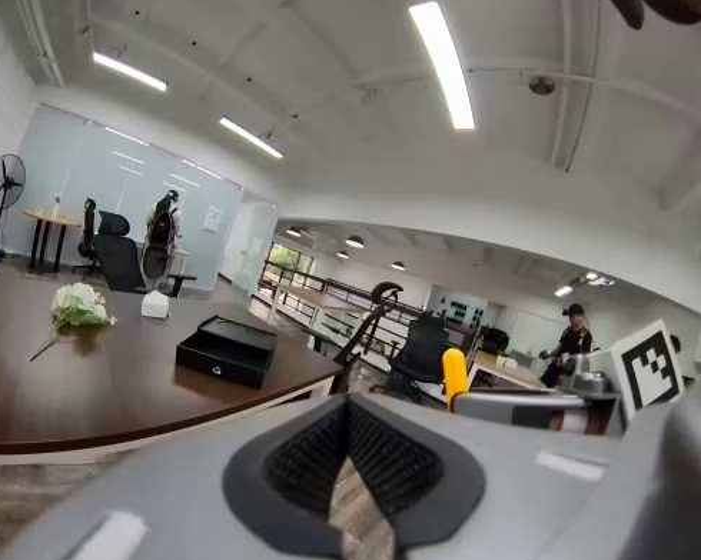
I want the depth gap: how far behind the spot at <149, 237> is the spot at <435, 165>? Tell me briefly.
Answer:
Just about 2.7 feet.
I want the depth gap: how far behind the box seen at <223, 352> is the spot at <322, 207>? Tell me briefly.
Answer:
Just about 11.6 feet.
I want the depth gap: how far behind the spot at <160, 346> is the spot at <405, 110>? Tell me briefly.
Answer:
Just about 7.3 feet.
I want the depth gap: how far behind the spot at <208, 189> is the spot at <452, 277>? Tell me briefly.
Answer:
Just about 2.9 feet.
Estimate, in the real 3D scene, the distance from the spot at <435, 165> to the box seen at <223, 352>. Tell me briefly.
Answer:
Around 11.4 feet.
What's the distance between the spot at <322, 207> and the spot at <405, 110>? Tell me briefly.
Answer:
They're about 7.4 feet apart.
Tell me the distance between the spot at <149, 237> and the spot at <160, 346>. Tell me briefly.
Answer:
Just about 8.9 feet.
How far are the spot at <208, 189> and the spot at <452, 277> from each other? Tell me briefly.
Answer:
Just about 17.4 feet.
